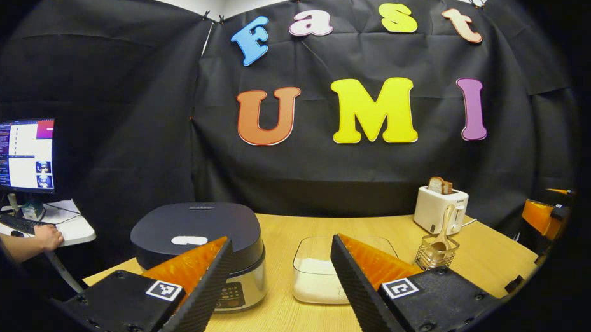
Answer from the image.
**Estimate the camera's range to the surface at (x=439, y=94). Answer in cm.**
58.6

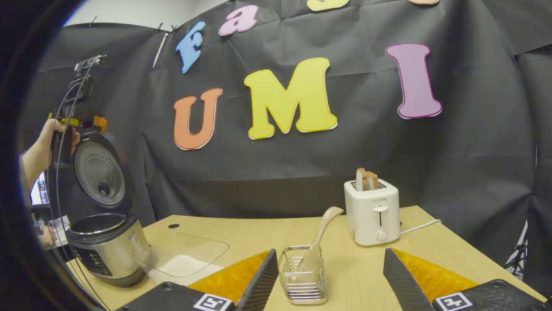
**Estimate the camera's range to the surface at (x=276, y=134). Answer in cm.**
81.9

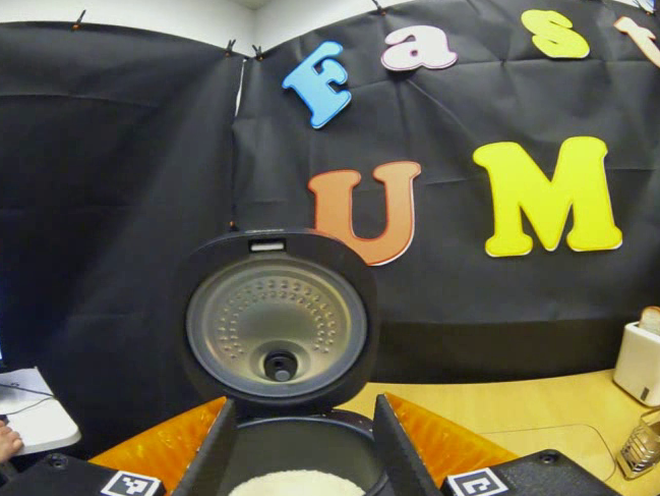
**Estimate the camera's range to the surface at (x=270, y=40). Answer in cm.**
102.5

